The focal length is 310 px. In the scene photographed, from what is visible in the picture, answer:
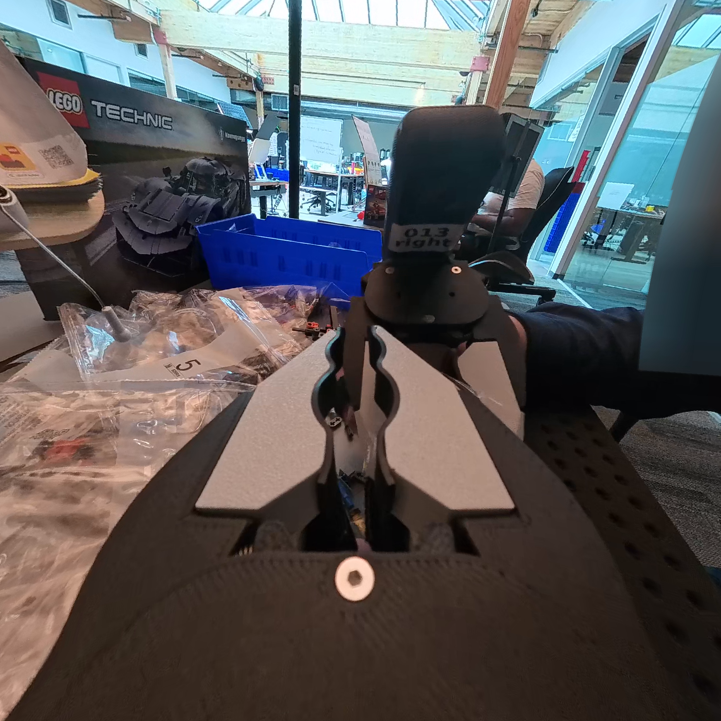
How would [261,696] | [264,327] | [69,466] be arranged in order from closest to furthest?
[261,696] < [69,466] < [264,327]

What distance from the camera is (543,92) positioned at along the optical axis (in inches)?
195.02

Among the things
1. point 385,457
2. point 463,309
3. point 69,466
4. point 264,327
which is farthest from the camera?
point 264,327

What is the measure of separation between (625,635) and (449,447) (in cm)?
4.0

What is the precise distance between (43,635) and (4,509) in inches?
3.26

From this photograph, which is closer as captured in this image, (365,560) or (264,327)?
(365,560)

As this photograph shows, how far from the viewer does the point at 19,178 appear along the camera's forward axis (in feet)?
0.578

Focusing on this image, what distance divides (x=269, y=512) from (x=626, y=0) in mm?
5679

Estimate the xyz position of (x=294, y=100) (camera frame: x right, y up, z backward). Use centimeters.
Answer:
(-27.3, 107.2, -128.3)

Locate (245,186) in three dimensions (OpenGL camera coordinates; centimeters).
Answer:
(-23.8, 35.9, -64.1)

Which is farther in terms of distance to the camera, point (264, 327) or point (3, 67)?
point (264, 327)

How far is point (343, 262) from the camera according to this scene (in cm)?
48.2

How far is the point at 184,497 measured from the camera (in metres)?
0.065

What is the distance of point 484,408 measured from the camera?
0.290 ft

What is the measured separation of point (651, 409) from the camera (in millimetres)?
301

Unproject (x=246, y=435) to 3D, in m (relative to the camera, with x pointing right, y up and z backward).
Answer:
(-0.029, -0.019, -0.079)

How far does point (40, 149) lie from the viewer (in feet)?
0.619

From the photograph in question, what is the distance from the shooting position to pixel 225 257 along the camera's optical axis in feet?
1.677

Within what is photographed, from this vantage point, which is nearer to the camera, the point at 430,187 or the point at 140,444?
the point at 430,187

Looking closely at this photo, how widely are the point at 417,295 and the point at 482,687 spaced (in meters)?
0.165

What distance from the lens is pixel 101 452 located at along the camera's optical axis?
0.214 m

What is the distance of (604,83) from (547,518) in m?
5.472

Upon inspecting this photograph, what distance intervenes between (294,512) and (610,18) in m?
5.861
